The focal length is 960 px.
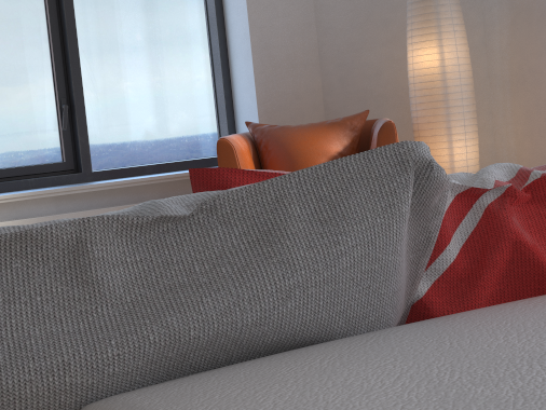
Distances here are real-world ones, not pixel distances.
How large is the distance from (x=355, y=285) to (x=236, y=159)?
400 centimetres

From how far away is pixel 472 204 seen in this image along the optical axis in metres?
0.79

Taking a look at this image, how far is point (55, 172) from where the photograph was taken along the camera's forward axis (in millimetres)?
5582

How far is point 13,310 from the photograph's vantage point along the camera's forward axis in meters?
0.56

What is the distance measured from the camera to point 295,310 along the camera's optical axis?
2.00ft

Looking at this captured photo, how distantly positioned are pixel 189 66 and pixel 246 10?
576 mm

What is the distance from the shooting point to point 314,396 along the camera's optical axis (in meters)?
0.47

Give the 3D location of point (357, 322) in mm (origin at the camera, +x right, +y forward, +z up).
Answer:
(57, 650, -79)

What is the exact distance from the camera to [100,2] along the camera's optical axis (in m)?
5.68

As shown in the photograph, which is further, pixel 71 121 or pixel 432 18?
pixel 71 121

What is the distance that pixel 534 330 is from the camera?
55 cm

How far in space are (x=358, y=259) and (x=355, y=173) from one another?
0.20 ft

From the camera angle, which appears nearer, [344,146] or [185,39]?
[344,146]

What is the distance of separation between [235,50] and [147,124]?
27.9 inches

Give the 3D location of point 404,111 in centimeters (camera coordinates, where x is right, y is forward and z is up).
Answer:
(78, 570, 56)

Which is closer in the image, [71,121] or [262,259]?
[262,259]

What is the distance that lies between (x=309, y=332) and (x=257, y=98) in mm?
5079

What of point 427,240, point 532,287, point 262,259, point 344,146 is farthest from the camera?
point 344,146

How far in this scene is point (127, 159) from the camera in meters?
5.79

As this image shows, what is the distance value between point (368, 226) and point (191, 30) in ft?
17.9

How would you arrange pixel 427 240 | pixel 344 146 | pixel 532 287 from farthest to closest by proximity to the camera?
1. pixel 344 146
2. pixel 532 287
3. pixel 427 240

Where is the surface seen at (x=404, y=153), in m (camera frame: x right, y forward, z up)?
(0.09, 0.66, 0.04)

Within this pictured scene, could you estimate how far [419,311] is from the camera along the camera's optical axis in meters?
0.76
